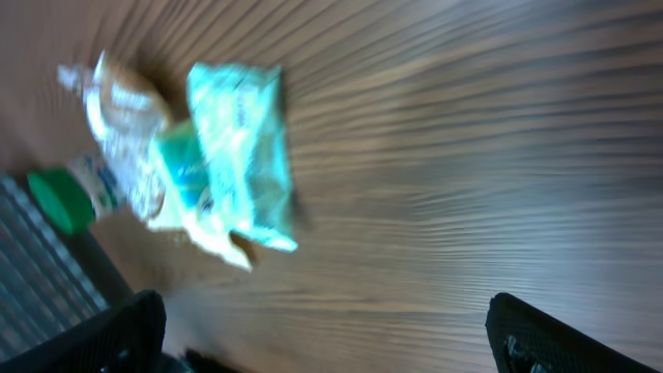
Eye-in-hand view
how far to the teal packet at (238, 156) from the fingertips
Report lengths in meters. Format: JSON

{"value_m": 0.151}

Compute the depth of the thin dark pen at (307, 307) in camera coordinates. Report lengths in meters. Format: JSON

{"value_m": null}

